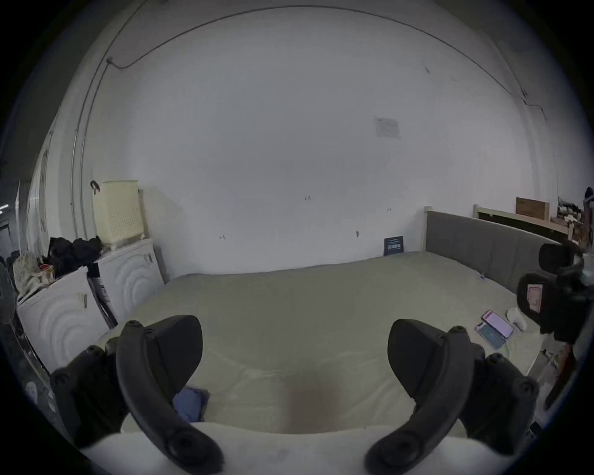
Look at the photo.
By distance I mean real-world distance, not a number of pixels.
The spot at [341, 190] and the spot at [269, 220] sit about 53.8 centimetres from each other.
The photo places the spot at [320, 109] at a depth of 101.0 centimetres.
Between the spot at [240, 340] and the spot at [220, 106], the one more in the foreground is the spot at [240, 340].
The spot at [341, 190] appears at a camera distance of 114.5 centimetres.
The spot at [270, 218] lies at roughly 117.0 centimetres from the camera.
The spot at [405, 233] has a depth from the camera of 122.7 centimetres.
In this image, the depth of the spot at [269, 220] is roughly 117.3 centimetres.
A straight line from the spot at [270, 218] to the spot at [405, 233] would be 103.9 centimetres long.
